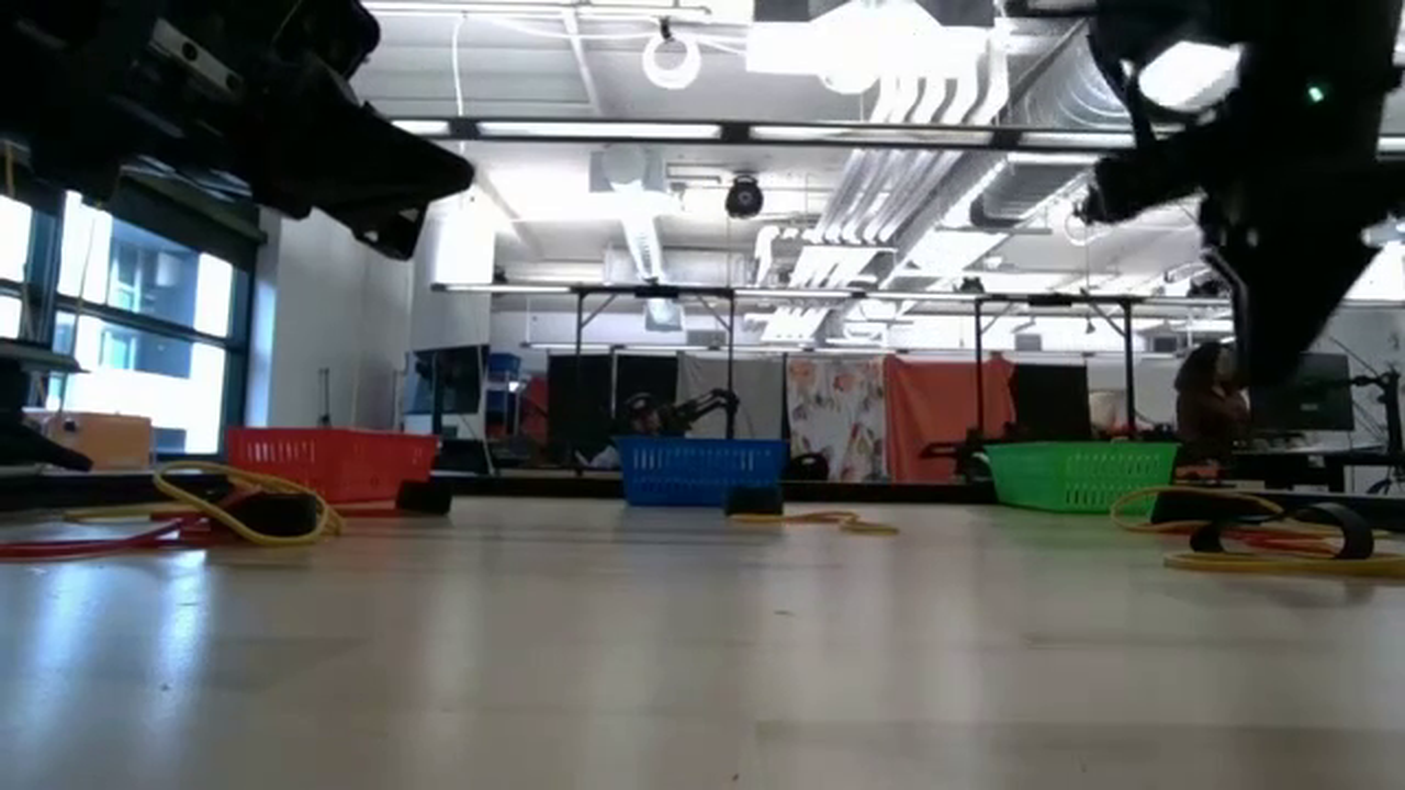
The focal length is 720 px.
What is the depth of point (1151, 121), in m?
0.33
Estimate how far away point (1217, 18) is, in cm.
30.0
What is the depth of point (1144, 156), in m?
0.34
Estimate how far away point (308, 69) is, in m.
0.30
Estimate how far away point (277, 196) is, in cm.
33.9
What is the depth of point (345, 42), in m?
0.35
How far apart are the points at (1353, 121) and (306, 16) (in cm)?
46.9
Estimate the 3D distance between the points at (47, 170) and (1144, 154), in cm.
51.8
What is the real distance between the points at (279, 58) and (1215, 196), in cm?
46.5
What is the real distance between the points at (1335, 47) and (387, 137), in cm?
41.2
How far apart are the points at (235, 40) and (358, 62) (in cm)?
7.0
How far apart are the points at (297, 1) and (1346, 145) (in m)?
0.47
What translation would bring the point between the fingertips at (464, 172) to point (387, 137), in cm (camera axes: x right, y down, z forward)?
-3.1, -1.3, -0.7
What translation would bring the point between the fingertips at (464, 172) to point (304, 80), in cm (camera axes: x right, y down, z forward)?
-6.2, -3.3, -1.7
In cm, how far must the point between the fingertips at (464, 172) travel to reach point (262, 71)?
8.8
